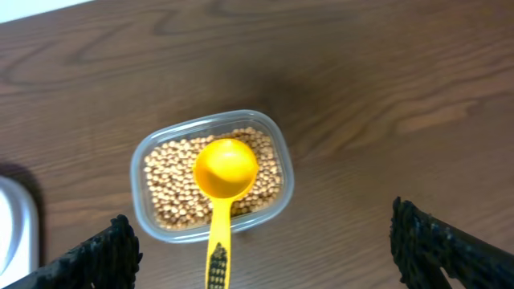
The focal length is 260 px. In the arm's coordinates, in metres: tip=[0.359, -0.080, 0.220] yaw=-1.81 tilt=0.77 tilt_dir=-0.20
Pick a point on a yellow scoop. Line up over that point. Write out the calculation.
Yellow scoop: pixel (226, 169)
Going straight down, the gripper lands at: (262, 237)
Gap right in the picture ≈ -0.037 m
Gap up in the picture ≈ 0.068 m
Picture right, in the arm's axes = (cos(yaw), sin(yaw)) = (cos(-1.81), sin(-1.81)) = (-0.237, -0.972)
Picture up, in the arm's axes = (-sin(yaw), cos(yaw)) = (0.972, -0.237)
Move = gap right × picture right + gap up × picture up = -0.037 × (-0.237, -0.972) + 0.068 × (0.972, -0.237) = (0.075, 0.020) m
New position = tip + move = (0.359, -0.080) + (0.075, 0.020) = (0.434, -0.060) m
Length of the move = √(0.075² + 0.020²) = 0.078 m
Already lined up (within 0.02 m)? 0.078 ≥ 0.02, so no
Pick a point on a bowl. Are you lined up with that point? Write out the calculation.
Bowl: pixel (218, 124)
Going straight down, the gripper lands at: (262, 237)
Gap right in the picture ≈ -0.045 m
Gap up in the picture ≈ 0.114 m
Picture right, in the arm's axes = (cos(yaw), sin(yaw)) = (cos(-1.81), sin(-1.81)) = (-0.237, -0.972)
Picture up, in the arm's axes = (-sin(yaw), cos(yaw)) = (0.972, -0.237)
Move = gap right × picture right + gap up × picture up = -0.045 × (-0.237, -0.972) + 0.114 × (0.972, -0.237) = (0.121, 0.017) m
New position = tip + move = (0.359, -0.080) + (0.121, 0.017) = (0.480, -0.063) m
Length of the move = √(0.121² + 0.017²) = 0.122 m
Lined up (within 0.02 m)? 0.122 ≥ 0.02, so no
